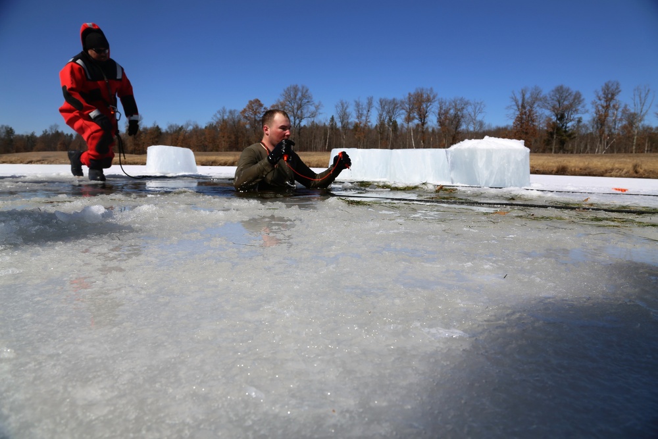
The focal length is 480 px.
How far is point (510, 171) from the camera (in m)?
6.154
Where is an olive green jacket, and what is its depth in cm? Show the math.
Location: (278, 173)
Endpoints: (235, 169), (335, 177)
Apparent size = sqrt((335 - 235)^2 + (177 - 169)^2) = 100 px
Actual size: about 98.4 cm
Depth = focal length * actual size / apparent size = 480 * 98.4 / 100 = 472.3 cm
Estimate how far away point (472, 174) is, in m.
6.351
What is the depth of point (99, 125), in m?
5.375
